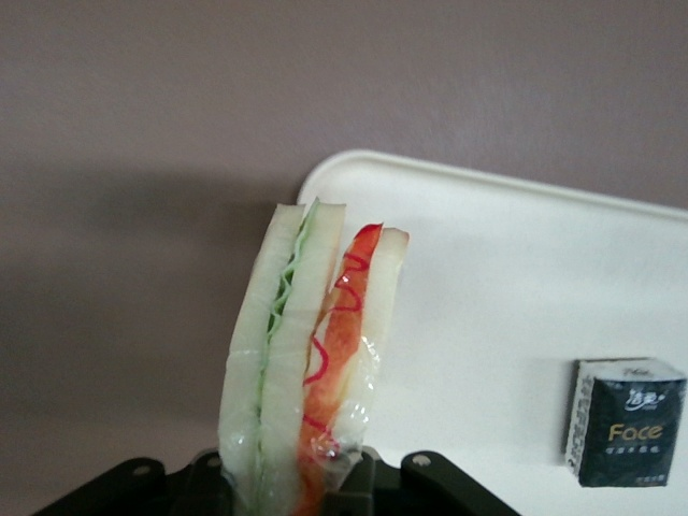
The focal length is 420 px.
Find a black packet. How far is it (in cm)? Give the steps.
Location: (625, 423)
Edges: (616, 487), (633, 358)
Size in pixels = sqrt((633 - 616)^2 + (487 - 358)^2) = 130 px
True size: about 7.7 cm
Depth = focal length * true size / size in pixels = 420 * 7.7 / 130 = 24.9 cm
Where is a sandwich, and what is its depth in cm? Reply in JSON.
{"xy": [313, 366], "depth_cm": 12.4}
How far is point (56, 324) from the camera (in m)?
0.247
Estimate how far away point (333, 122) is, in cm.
22.8
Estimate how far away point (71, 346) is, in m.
0.250
